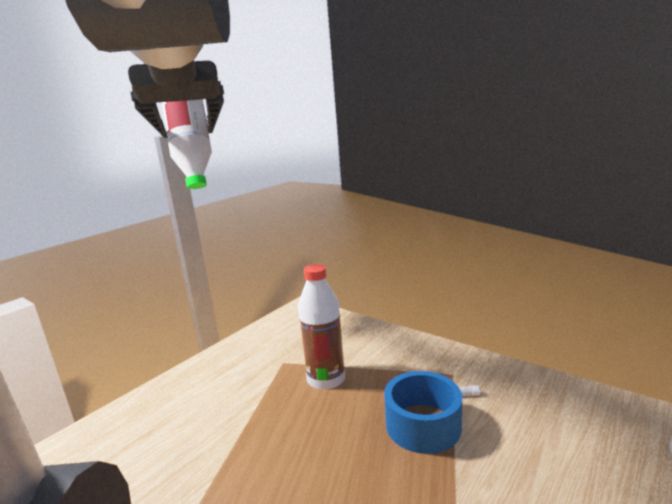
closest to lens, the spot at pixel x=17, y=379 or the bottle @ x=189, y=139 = the bottle @ x=189, y=139
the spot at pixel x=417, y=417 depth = 0.50 m
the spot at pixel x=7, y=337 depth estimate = 1.45 m
